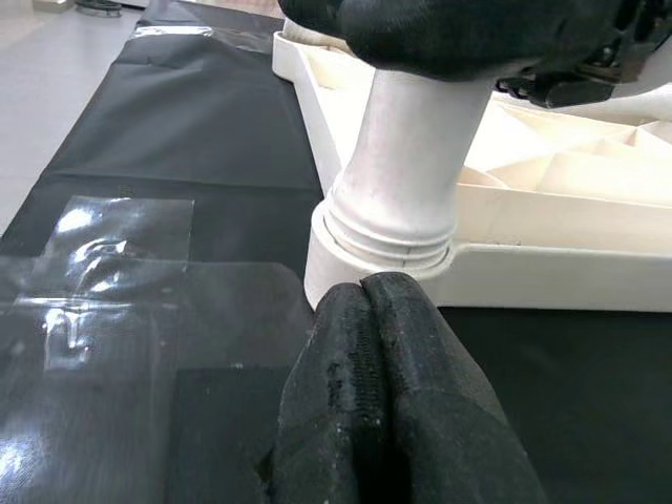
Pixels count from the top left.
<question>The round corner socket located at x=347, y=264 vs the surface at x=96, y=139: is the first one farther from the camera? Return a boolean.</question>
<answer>false</answer>
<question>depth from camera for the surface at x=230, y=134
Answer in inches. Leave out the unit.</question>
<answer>12.4</answer>
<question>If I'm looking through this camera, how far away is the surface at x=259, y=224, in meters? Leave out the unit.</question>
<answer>0.237</answer>
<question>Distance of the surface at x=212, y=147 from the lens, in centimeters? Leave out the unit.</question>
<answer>29.4</answer>
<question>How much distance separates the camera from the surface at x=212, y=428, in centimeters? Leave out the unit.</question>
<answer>14.3</answer>
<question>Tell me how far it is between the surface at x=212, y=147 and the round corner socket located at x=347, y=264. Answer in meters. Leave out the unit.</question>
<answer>0.177</answer>
